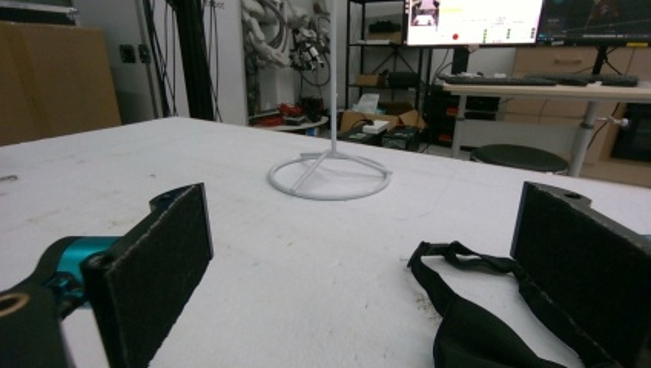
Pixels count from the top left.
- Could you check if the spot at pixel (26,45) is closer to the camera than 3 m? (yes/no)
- yes
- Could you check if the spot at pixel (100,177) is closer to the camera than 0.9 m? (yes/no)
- yes
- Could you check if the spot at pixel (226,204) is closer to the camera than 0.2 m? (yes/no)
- no
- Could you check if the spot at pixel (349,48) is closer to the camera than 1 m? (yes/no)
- no
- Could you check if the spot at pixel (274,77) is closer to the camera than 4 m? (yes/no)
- yes
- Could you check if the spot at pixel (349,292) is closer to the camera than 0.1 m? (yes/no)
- no
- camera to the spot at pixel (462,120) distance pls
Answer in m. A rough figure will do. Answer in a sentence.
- The spot at pixel (462,120) appears at a camera distance of 1.8 m.
